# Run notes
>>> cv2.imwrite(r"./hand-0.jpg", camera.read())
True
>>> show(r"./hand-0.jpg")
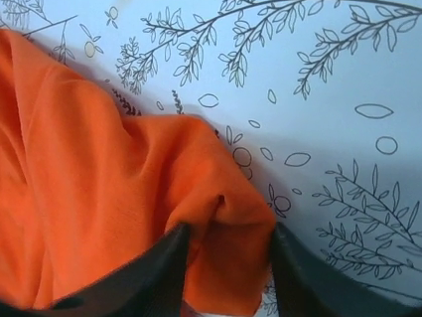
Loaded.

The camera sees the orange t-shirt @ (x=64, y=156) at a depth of 18 cm.
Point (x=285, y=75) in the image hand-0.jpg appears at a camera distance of 13 cm.
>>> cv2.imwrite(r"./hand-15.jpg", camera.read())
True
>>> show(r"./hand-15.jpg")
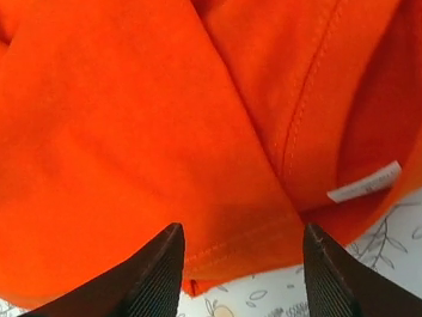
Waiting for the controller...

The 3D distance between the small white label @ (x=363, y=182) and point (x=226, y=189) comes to 5 cm.
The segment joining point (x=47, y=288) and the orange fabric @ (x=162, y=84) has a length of 11 cm.
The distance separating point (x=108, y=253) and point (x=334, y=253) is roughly 11 cm.
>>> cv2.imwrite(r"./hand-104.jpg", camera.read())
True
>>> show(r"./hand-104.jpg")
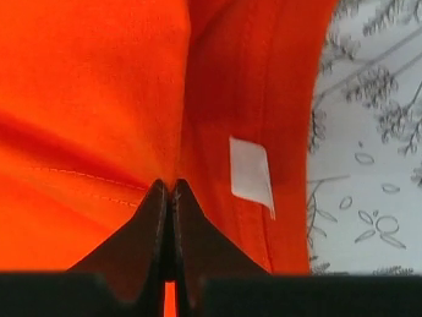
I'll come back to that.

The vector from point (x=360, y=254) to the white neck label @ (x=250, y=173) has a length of 6 cm.
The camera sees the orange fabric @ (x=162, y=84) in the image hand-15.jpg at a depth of 18 cm.
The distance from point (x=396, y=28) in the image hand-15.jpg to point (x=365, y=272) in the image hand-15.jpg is 8 cm.
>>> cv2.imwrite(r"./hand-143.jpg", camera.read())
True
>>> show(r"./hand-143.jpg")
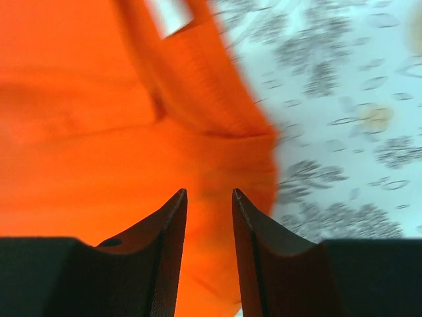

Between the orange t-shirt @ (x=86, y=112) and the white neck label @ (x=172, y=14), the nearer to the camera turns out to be the white neck label.
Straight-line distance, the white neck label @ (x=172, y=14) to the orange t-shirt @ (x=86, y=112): 9 cm.
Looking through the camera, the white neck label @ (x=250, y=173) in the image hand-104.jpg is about 20 cm away.
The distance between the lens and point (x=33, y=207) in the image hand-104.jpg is 23 cm.
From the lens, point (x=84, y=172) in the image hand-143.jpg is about 20 cm away.
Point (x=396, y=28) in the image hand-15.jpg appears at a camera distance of 14 cm.
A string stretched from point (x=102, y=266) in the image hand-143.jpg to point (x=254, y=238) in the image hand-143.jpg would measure 5 cm.
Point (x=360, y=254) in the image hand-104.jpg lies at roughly 20 cm from the camera.
